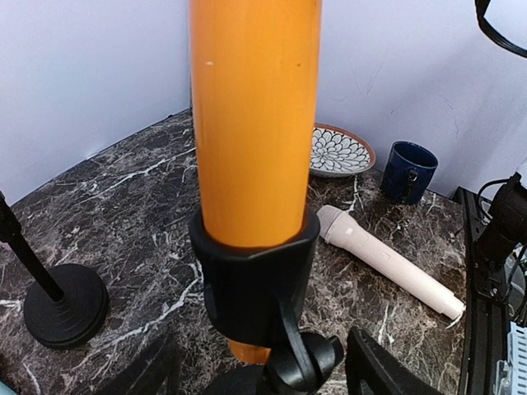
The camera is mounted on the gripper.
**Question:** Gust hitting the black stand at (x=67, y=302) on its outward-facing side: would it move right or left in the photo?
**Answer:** Right.

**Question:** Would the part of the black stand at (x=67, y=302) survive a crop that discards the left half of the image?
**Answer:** No.

